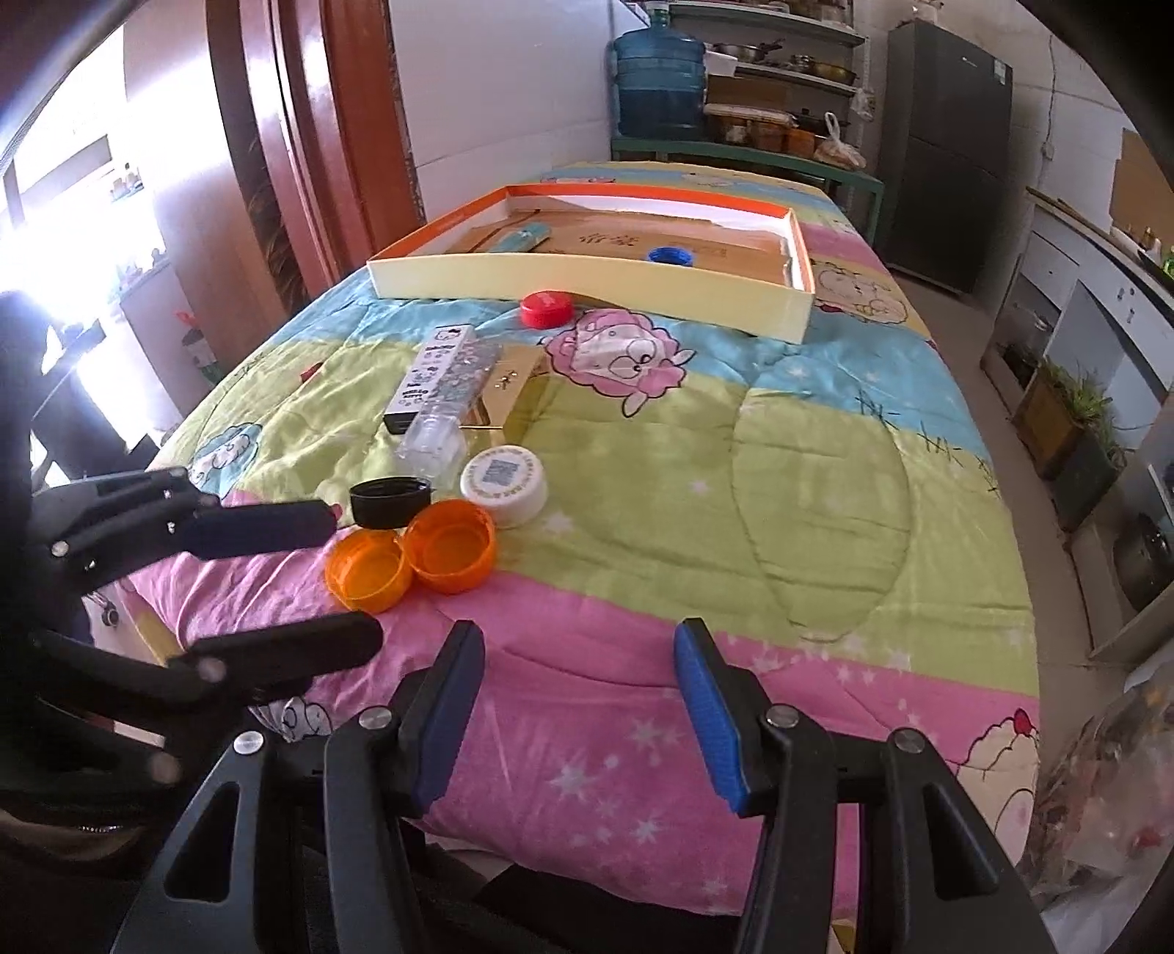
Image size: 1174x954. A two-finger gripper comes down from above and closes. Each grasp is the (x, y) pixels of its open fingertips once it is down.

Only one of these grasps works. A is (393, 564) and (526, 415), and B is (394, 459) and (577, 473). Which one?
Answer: B

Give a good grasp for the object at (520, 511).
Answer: [[392, 449], [582, 489]]

